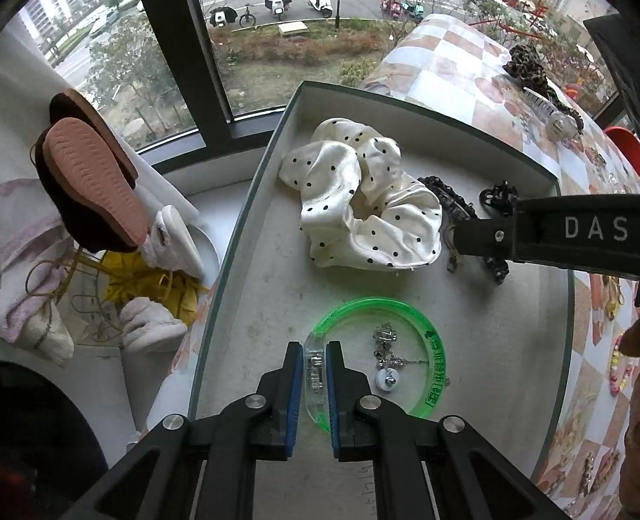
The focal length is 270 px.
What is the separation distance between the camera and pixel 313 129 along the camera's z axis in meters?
0.173

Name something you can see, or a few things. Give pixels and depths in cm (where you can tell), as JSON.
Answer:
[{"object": "rack", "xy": [79, 258]}, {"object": "small silver necklace", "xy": [387, 357]}, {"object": "grey tray", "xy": [243, 226], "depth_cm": 12.5}, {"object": "green bangle", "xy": [433, 349]}, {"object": "clip", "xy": [500, 198], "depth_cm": 15.6}]

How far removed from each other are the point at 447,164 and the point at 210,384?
0.209 m

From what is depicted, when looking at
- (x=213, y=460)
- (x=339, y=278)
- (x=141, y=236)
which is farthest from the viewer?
(x=141, y=236)

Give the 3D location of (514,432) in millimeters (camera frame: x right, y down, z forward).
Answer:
(141, 119, 124)

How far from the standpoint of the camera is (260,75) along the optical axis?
133.3cm

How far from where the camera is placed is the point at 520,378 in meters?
0.135

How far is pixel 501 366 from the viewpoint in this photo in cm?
13.7

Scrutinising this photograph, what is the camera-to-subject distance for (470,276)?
6.01 inches

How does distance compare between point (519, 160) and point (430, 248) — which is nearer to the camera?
point (430, 248)

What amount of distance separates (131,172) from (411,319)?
493 millimetres

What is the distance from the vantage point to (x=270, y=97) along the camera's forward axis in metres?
1.288

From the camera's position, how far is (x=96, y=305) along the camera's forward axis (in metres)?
0.569

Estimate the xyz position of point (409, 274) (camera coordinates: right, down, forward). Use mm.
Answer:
(52, 8, 151)

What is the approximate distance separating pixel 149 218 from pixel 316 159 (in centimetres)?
56.9

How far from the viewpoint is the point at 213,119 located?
22.32 inches

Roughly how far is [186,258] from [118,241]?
283 millimetres

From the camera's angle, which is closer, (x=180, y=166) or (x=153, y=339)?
(x=153, y=339)
